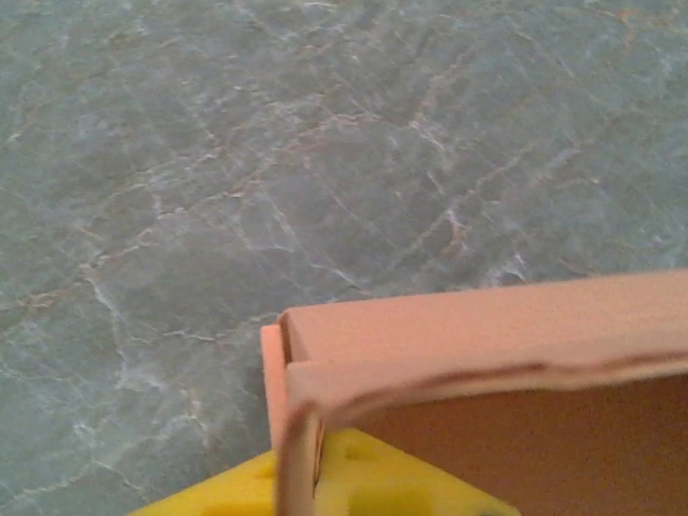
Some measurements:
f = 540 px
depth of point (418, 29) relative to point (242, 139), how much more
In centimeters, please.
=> ~4.6 cm
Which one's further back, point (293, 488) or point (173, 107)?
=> Point (173, 107)
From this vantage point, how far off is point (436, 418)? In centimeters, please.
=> ~17.1 cm
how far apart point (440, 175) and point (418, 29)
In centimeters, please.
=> ~8.1 cm
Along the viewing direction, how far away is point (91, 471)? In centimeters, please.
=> ~15.6 cm
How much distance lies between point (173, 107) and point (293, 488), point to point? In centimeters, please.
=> ~17.7 cm
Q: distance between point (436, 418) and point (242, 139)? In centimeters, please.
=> ~12.8 cm
